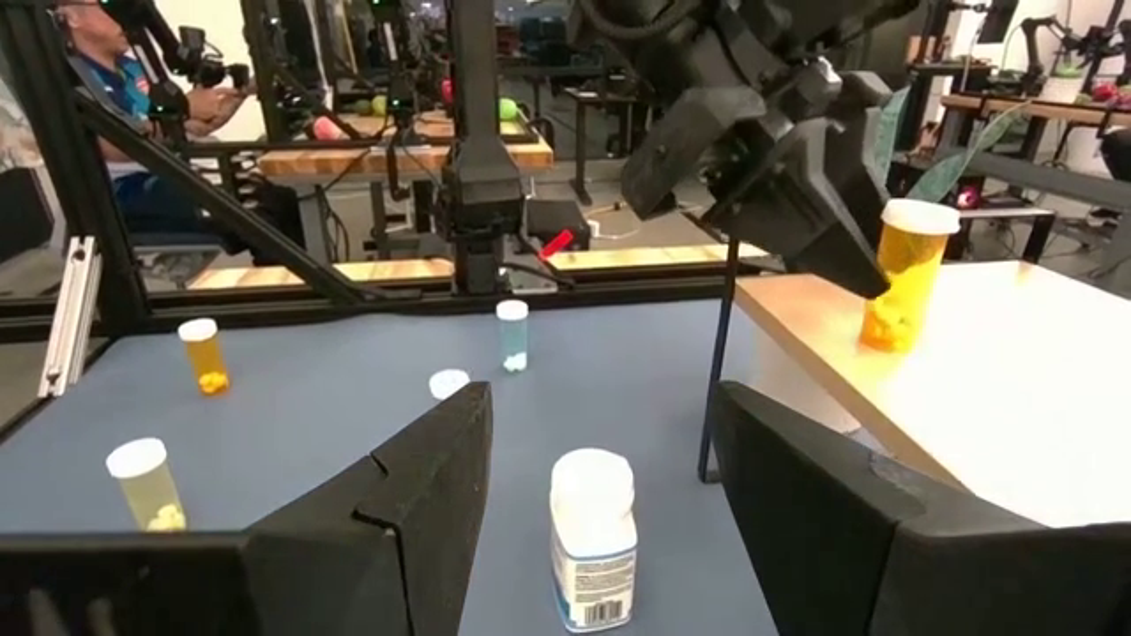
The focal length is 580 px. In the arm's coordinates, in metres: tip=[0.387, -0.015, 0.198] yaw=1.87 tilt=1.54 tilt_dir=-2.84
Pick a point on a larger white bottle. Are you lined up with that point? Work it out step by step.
Larger white bottle: pixel (592, 529)
Going straight down, the gripper lands: below the image
Offset right in the image ≈ 0.004 m
Offset up in the image ≈ 0.113 m
Image right, in the arm's axes = (cos(yaw), sin(yaw)) = (cos(1.87), sin(1.87)) = (-0.295, 0.956)
Image up, in the arm's axes = (-sin(yaw), cos(yaw)) = (-0.956, -0.295)
Move = offset right · image right + offset up · image up = 0.004 · (-0.295, 0.956) + 0.113 · (-0.956, -0.295) = (-0.109, -0.030) m
Target = tip + move = (0.387, -0.015) + (-0.109, -0.030) = (0.278, -0.045) m
Distance to move = √((-0.109)² + (-0.030)²) = 0.113 m
Lined up (within 0.02 m)? 0.113 ≥ 0.02, so no
